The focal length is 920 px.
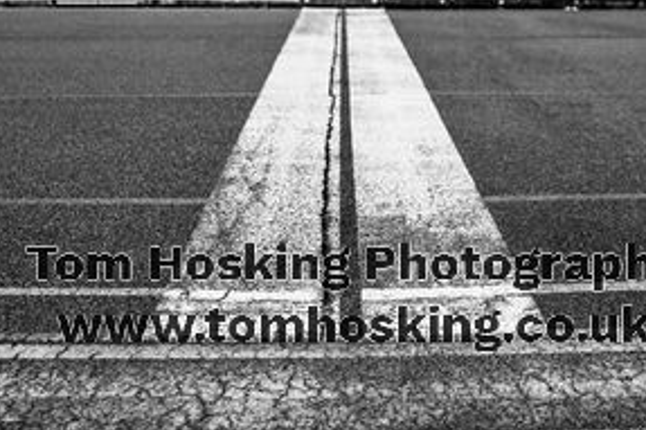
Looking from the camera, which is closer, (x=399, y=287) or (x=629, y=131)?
(x=399, y=287)

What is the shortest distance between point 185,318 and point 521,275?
4.26 ft

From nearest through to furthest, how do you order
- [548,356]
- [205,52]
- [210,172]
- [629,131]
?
[548,356] < [210,172] < [629,131] < [205,52]

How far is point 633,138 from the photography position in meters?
5.93

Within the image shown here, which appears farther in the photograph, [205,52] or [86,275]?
[205,52]

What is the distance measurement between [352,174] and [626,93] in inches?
136

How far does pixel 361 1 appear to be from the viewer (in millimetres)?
15727

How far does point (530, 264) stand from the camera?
146 inches

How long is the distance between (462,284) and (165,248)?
4.17ft

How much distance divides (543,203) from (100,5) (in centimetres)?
1253

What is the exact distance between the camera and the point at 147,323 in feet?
10.5

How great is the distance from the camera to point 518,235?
4.06 meters

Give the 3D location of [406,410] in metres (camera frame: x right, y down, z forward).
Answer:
(0.23, 0.53, 2.58)

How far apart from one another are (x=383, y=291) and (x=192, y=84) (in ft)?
16.1

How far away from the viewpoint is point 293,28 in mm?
12154

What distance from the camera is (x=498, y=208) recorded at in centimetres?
447

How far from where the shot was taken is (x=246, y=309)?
329cm

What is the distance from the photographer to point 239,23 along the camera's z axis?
12830mm

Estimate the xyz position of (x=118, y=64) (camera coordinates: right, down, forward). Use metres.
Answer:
(-2.05, -1.51, 9.18)

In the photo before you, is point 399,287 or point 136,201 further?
point 136,201

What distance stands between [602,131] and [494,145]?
0.92m

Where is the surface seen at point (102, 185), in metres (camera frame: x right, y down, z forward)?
(-1.17, -0.16, 4.92)

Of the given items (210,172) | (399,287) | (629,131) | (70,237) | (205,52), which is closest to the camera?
(399,287)
